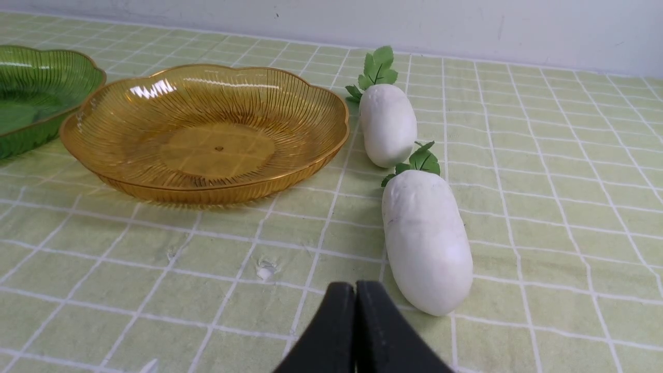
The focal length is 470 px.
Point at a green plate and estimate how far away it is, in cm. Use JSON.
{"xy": [49, 78], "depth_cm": 54.2}
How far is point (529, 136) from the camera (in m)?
0.537
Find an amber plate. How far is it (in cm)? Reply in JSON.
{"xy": [201, 133], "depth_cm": 48.8}
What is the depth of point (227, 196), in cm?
36.1
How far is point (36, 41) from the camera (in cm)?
72.0
